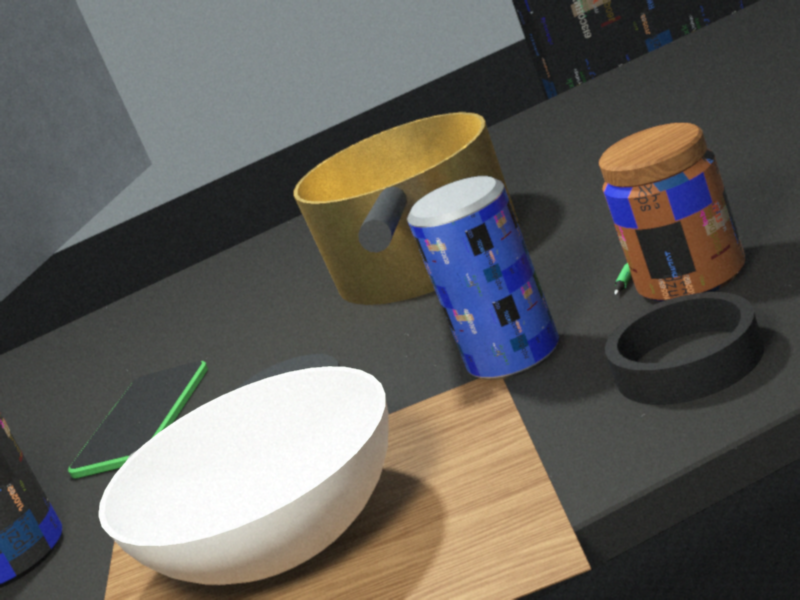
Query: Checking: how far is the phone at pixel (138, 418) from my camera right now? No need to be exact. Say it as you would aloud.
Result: Forty-one inches
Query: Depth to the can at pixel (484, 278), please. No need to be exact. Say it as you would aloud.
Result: Thirty-four inches
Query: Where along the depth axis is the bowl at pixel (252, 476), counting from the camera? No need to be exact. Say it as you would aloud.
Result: Thirty-four inches
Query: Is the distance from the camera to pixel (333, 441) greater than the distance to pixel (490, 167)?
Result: No
